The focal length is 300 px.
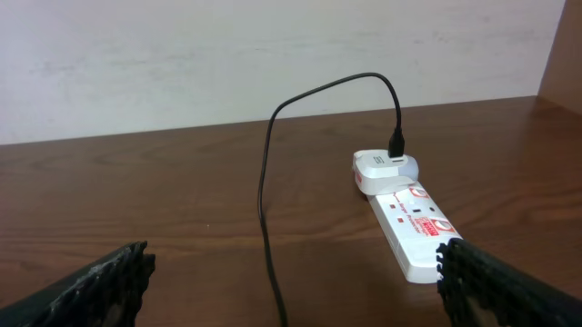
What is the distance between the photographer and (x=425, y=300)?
24.9 centimetres

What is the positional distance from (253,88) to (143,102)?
8.72 inches

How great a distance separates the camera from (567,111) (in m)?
0.513

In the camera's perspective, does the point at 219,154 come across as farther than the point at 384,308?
Yes

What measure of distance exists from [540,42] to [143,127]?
816 mm

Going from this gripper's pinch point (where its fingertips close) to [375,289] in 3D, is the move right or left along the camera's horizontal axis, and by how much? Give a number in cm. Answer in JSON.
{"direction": "right", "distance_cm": 7.8}

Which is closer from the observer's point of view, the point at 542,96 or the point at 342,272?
the point at 342,272

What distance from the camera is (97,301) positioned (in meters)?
0.074

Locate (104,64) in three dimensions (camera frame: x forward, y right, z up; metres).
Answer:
(0.547, -0.344, 0.182)

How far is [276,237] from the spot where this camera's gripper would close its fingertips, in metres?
0.241

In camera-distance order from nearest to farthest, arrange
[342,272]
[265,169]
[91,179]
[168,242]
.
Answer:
[342,272] → [168,242] → [265,169] → [91,179]

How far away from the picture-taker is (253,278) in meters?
0.287

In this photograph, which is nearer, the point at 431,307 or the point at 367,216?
the point at 431,307

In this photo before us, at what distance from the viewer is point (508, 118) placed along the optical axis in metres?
0.511

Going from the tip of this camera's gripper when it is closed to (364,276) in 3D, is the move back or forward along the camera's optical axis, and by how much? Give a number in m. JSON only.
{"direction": "forward", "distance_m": 0.181}

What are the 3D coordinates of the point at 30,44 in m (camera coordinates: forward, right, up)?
(0.521, -0.459, 0.209)

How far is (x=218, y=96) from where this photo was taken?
59.2cm

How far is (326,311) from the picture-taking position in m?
0.250

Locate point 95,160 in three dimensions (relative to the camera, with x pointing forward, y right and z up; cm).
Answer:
(54.5, -35.9, 0.3)

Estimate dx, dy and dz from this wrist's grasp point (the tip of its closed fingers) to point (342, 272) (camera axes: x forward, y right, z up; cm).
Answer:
(18.7, 5.2, -7.1)

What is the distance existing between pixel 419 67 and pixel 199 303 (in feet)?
1.860

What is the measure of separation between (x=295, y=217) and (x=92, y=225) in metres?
0.267

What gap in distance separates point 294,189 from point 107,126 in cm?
44.8

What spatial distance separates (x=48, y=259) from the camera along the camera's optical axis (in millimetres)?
338

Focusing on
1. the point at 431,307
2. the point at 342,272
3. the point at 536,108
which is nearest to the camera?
the point at 431,307

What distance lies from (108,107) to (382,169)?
1.790 feet

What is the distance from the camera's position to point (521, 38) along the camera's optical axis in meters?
0.568
